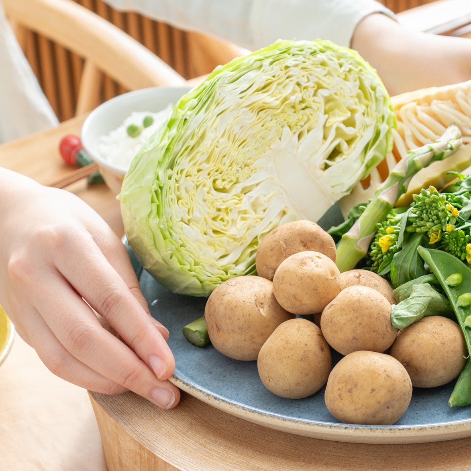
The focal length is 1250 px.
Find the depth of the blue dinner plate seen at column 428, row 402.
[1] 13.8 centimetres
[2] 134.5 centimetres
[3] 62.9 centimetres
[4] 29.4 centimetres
[3]
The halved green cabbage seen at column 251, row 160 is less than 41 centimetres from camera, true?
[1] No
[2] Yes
[1]
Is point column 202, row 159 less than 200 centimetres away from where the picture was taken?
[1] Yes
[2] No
[1]
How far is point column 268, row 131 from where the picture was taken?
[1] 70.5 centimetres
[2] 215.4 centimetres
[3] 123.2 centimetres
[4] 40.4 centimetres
[1]
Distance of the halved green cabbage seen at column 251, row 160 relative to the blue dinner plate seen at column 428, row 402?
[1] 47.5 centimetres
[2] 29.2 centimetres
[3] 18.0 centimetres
[3]
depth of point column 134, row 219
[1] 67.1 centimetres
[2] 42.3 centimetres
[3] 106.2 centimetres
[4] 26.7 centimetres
[1]
